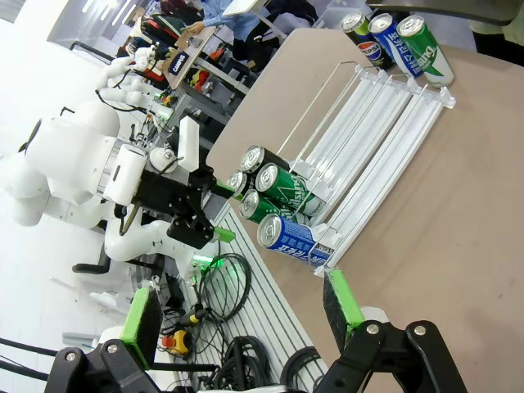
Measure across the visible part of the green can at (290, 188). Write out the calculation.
True size ≈ 5.1 cm
Endpoints: (284, 203), (297, 176)
Size in the image = √((297 − 284)² + (203 − 176)²) = 30 px
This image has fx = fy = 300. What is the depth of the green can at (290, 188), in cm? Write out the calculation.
Distance from the camera = focal length × true size ÷ size in the image = 300 × 5.1 ÷ 30 = 51.0 cm
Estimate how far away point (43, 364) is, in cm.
147.9
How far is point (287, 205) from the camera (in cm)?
51.3
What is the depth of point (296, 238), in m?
0.434
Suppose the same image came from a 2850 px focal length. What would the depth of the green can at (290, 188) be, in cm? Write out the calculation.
Distance from the camera = focal length × true size ÷ size in the image = 2850 × 5.1 ÷ 30 = 484.5 cm
